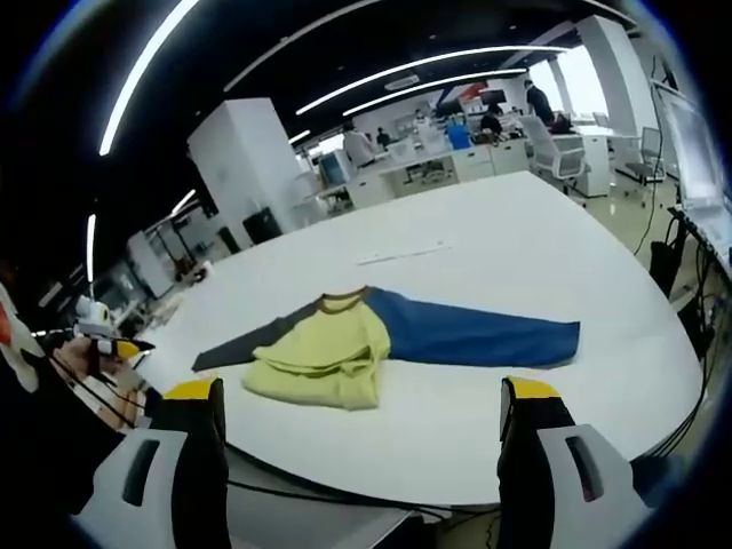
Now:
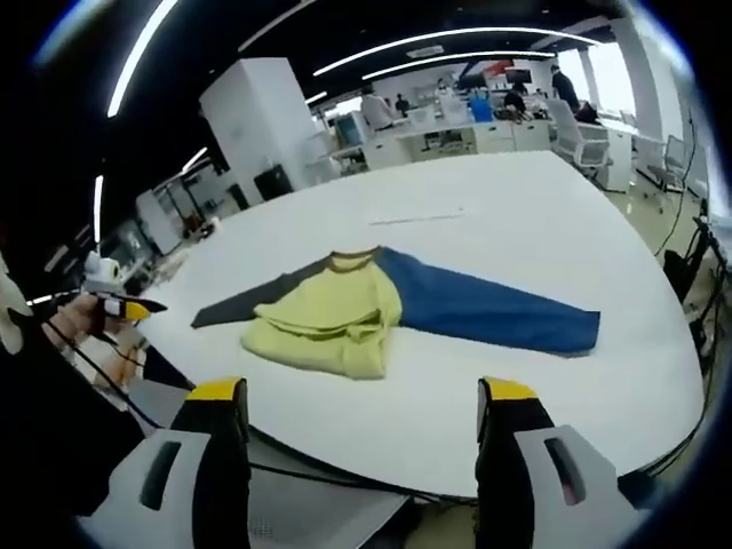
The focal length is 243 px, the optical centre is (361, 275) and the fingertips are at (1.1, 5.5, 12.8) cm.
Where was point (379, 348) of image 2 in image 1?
[371, 381]
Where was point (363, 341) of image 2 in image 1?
[356, 375]
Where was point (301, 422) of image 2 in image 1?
[303, 452]
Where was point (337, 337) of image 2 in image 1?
[332, 374]
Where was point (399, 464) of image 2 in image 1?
[397, 484]
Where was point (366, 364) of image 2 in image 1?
[360, 396]
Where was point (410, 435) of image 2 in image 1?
[405, 455]
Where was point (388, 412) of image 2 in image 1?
[383, 437]
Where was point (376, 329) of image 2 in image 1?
[368, 364]
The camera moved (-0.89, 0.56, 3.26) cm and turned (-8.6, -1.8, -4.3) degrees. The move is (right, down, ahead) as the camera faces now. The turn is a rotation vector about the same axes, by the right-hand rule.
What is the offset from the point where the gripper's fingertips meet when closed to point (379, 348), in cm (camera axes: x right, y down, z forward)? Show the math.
Same point in image 1: (371, 381)
Lens distortion: small
Corrected for the turn = (371, 381) rotated by (8.6, 1.8, 4.3) degrees = (372, 341)
Disparity in x = 372 − 379 = -7 px, too small to triangulate
Depth by eye ≈ 32.7 cm
Right of the camera ≈ 2.5 cm
Down from the camera ≈ 10.2 cm
From the fingertips = (right, down, depth) − fingertips = (2.5, 10.2, 32.7) − (1.1, 5.5, 12.8) = (1.4, 4.7, 19.9) cm
If I closed now, would that point be between the fingertips? no
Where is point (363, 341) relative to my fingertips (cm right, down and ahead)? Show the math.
Same point in image 1: (356, 375)
Lens distortion: small
Corrected for the turn = (356, 375) rotated by (8.6, 1.8, 4.3) degrees = (358, 334)
Disparity in y = 334 − 341 = -7 px, too small to triangulate
Depth by eye ≈ 33.4 cm
Right of the camera ≈ 0.4 cm
Down from the camera ≈ 9.3 cm
From the fingertips = (right, down, depth) − fingertips = (0.4, 9.3, 33.4) − (1.1, 5.5, 12.8) = (-0.7, 3.8, 20.6) cm
If I closed now, would that point be between the fingertips? no
